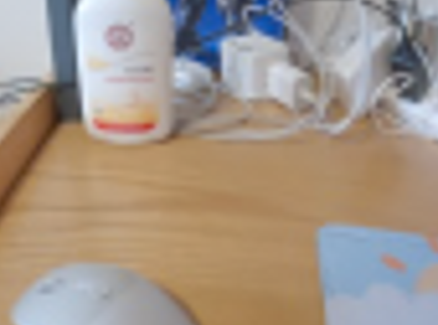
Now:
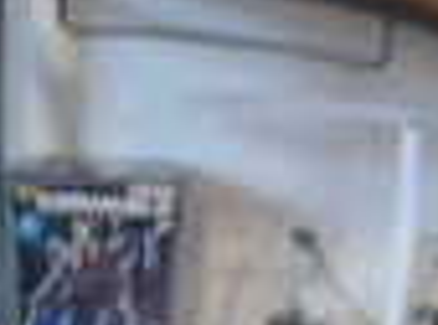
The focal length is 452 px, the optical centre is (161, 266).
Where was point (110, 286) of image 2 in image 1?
out of view
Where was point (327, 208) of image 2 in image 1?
out of view
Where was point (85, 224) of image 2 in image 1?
out of view
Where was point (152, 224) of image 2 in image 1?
out of view
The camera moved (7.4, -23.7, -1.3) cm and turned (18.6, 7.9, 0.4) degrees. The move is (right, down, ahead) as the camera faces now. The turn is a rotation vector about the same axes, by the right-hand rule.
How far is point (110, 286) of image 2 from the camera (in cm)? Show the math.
Match in image 1: out of view, so can't triangulate
Estimated depth ≈ 51.6 cm
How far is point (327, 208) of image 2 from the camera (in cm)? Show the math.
Match in image 1: out of view, so can't triangulate
Estimated depth ≈ 54.1 cm
